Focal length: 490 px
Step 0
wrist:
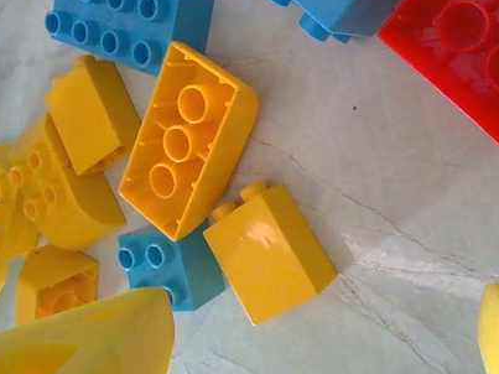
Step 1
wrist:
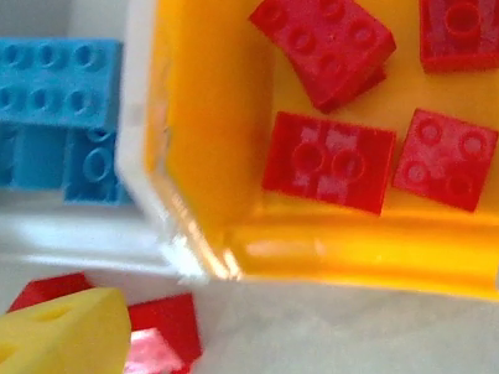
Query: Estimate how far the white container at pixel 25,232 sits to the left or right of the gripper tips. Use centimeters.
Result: left by 12.2 centimetres
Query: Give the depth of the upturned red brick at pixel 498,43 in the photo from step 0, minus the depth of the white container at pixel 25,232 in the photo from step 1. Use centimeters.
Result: -8.1 centimetres
